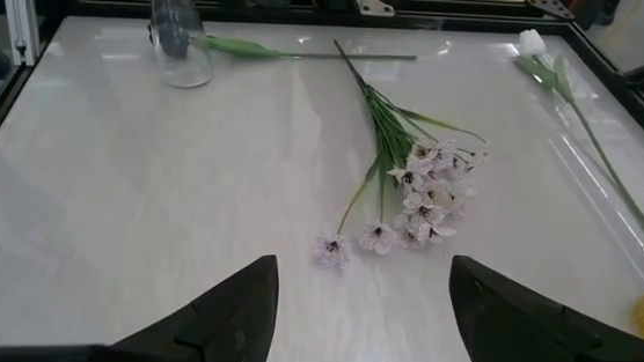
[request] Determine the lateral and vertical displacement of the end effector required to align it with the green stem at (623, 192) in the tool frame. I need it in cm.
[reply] 29.6 to the right, 6.4 down
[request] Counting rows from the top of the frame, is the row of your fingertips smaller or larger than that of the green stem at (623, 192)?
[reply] larger
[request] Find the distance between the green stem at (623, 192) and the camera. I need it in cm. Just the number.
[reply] 39.0
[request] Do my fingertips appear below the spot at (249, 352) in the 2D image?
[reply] no
